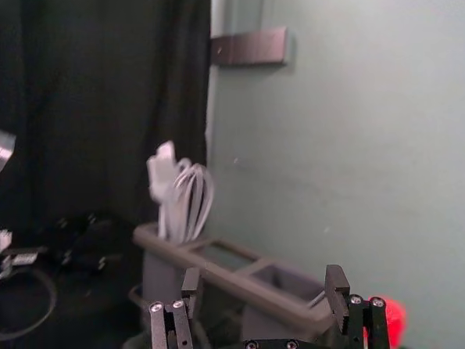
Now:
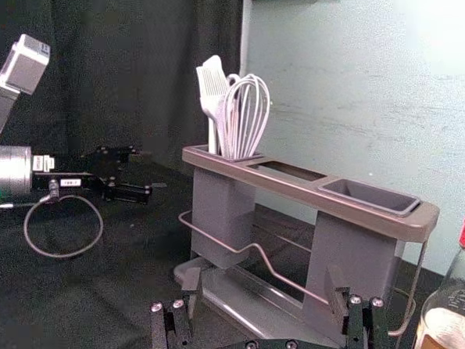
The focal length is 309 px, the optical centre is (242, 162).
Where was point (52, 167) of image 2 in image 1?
[9, 243]
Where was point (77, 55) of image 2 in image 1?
[47, 119]
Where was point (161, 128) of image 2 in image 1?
[128, 185]
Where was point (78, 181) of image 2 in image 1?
[33, 257]
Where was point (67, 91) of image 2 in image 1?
[34, 153]
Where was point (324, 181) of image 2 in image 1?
[254, 267]
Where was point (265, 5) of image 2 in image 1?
[229, 73]
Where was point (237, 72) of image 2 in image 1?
[204, 131]
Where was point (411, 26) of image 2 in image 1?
[354, 99]
